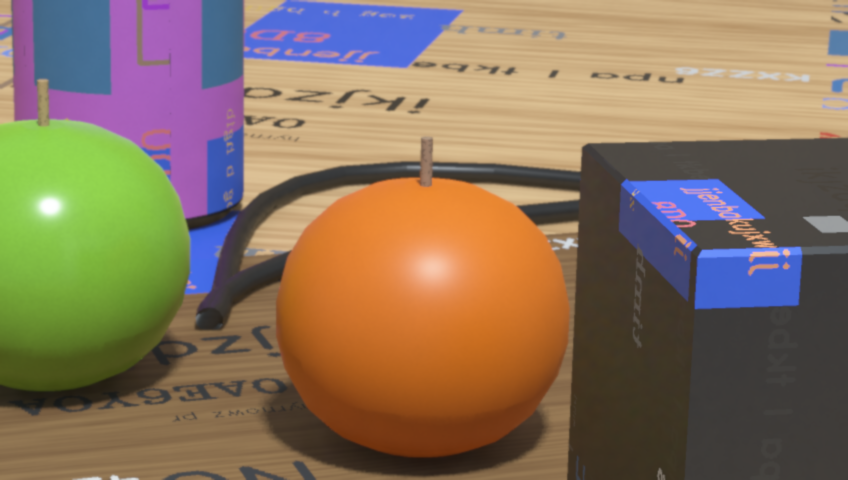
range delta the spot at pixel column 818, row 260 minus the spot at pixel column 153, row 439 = -187mm.
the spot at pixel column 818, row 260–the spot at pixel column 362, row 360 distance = 167mm.
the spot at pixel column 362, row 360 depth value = 452mm.
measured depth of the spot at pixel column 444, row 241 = 453mm.
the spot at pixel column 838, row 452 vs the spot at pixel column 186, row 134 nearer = The spot at pixel column 838, row 452.
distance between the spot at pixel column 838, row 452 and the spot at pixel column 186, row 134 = 351mm.
